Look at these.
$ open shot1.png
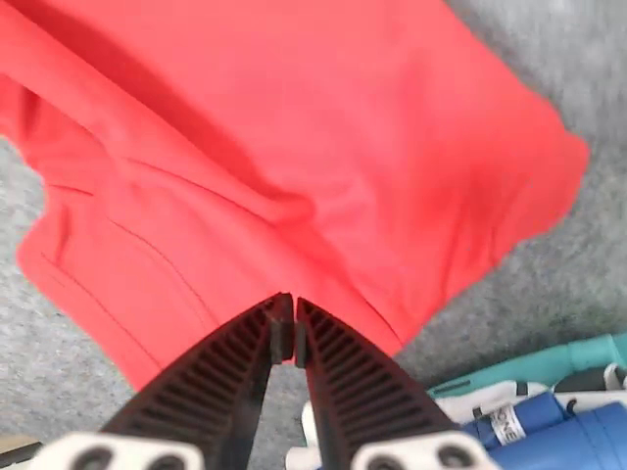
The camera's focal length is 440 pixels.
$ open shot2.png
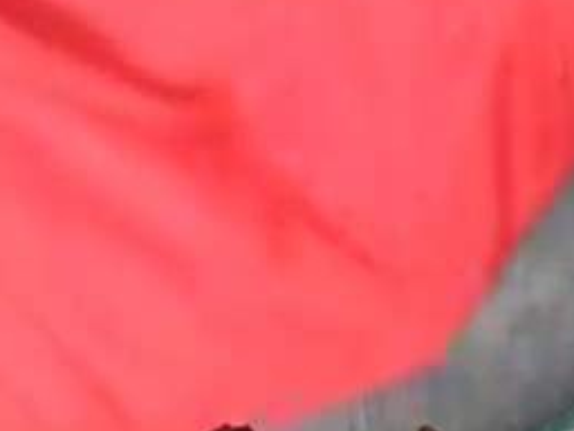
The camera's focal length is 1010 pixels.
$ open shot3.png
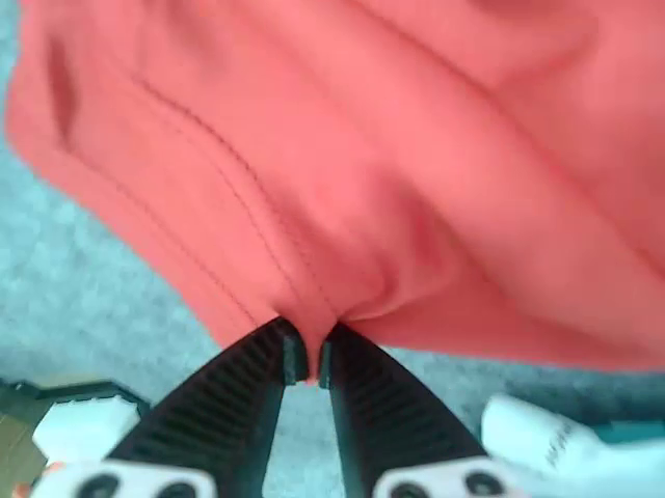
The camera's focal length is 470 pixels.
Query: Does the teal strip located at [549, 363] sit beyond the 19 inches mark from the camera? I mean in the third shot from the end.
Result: no
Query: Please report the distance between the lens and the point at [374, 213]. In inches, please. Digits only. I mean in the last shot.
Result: 4.4
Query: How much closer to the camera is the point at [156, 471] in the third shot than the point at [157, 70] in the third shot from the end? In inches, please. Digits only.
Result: 3.7
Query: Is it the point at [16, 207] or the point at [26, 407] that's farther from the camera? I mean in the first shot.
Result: point at [26, 407]
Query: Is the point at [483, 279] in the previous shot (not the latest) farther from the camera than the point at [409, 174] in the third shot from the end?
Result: yes
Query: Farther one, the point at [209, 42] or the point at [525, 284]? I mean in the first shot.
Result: point at [525, 284]
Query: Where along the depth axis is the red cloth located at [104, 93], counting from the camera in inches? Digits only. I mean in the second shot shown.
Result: 9.2
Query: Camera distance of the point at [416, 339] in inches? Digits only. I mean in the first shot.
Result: 8.6
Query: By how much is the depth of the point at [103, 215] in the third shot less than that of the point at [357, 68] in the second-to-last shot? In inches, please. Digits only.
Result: 4.1
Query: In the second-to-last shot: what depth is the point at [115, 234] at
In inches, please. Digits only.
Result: 9.5
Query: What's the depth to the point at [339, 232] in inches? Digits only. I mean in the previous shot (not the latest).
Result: 9.6
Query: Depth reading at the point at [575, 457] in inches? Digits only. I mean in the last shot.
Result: 5.1
